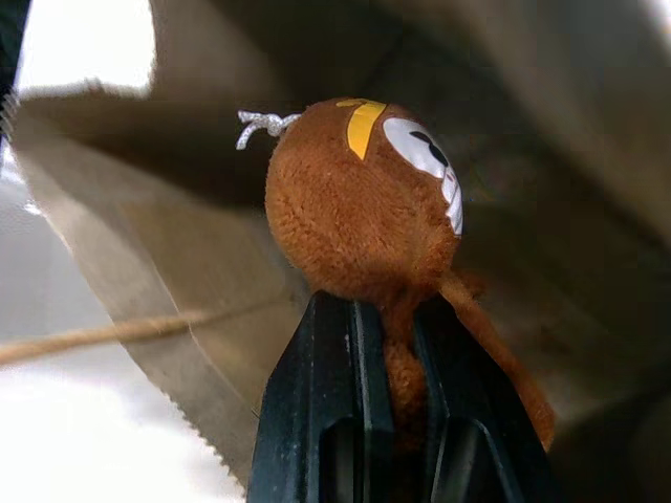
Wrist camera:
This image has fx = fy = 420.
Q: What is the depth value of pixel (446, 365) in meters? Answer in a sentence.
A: Pixel (446, 365) has a depth from the camera of 0.066 meters.
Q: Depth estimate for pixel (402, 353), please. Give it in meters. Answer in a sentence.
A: Looking through the camera, pixel (402, 353) is about 0.069 meters away.
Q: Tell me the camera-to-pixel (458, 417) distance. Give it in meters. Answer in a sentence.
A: The z-distance from the camera to pixel (458, 417) is 0.059 meters.
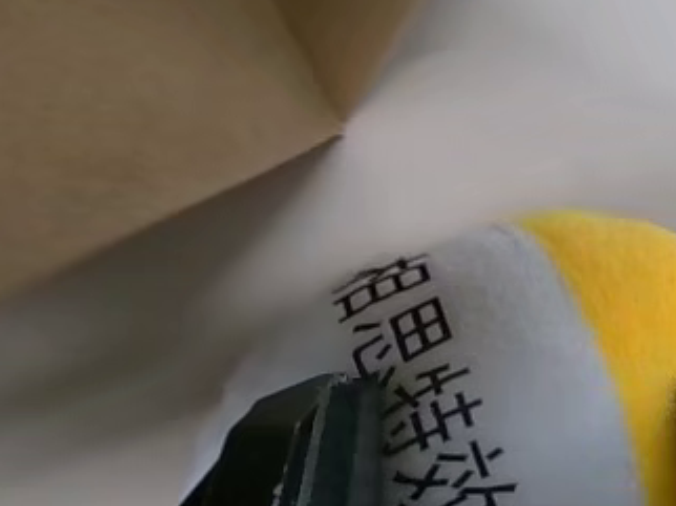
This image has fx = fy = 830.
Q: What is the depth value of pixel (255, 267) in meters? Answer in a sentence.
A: Pixel (255, 267) has a depth from the camera of 0.133 meters.
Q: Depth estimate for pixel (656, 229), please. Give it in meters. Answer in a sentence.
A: Looking through the camera, pixel (656, 229) is about 0.119 meters away.
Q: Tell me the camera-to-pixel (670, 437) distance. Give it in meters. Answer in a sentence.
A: The z-distance from the camera to pixel (670, 437) is 0.092 meters.
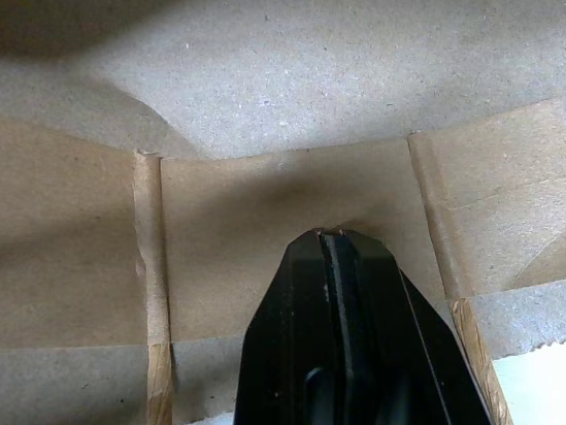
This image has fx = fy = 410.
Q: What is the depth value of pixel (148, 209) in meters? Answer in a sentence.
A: Pixel (148, 209) has a depth from the camera of 0.105 meters.
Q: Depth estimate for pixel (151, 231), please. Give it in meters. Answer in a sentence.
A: Looking through the camera, pixel (151, 231) is about 0.103 meters away.
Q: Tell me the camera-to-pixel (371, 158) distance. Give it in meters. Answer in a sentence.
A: The z-distance from the camera to pixel (371, 158) is 0.108 meters.
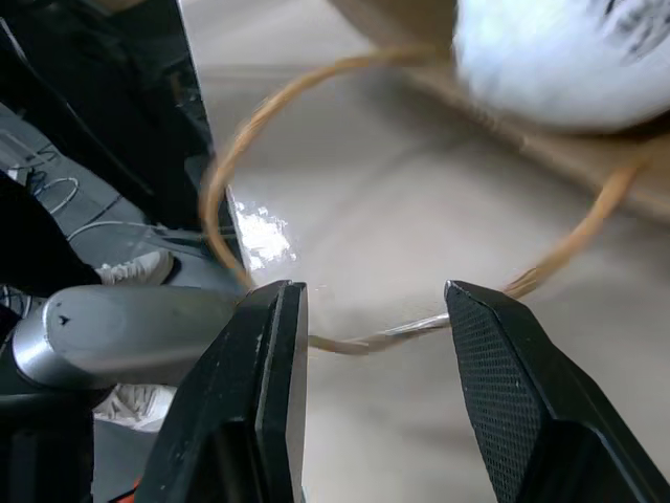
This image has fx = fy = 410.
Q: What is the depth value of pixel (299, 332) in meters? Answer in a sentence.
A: Pixel (299, 332) has a depth from the camera of 0.078 meters.
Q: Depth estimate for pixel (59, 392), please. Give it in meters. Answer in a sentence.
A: Looking through the camera, pixel (59, 392) is about 0.313 meters away.
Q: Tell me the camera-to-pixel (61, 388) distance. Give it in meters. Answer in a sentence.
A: The z-distance from the camera to pixel (61, 388) is 0.313 meters.
